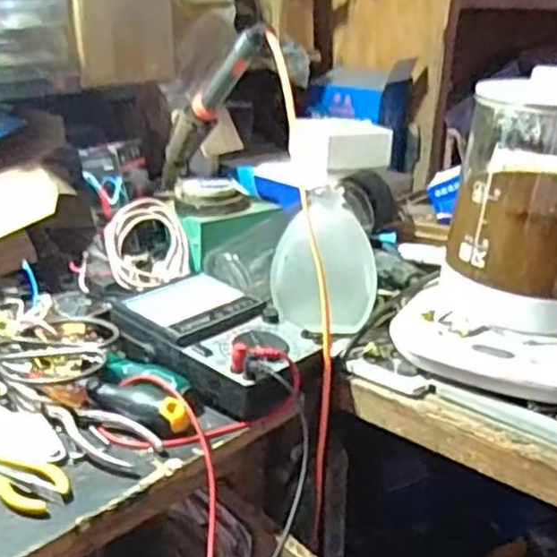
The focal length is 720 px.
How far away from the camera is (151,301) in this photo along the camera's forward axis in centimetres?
68.8

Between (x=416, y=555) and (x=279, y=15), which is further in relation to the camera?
(x=279, y=15)

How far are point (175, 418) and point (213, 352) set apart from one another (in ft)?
0.226

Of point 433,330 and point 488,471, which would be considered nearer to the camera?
point 488,471

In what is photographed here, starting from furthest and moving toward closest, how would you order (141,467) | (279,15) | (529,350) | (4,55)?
(279,15), (4,55), (529,350), (141,467)

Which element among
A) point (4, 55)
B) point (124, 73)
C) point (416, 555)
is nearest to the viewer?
point (4, 55)

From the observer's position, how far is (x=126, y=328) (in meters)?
0.602

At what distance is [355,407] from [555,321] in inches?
6.94

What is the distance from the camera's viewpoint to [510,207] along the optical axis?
58.8cm

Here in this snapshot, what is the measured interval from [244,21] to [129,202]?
1.469 ft

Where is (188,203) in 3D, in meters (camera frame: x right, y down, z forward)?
(-0.095, -0.078, 0.753)

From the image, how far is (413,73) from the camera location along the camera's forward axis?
43.48 inches

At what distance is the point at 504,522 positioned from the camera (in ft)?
2.794

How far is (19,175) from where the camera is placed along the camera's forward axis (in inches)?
28.75

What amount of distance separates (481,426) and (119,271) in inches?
15.09

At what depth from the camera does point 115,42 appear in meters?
0.764

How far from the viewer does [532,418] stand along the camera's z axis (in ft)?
1.743

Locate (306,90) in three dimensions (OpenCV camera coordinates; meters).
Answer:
(0.042, -0.287, 1.123)

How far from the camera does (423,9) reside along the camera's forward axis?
1079mm

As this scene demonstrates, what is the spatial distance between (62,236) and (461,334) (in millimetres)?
457

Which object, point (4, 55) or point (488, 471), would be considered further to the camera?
point (4, 55)

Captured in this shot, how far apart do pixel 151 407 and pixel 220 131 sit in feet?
1.428

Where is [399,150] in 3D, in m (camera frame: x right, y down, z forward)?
(0.189, -0.199, 1.152)
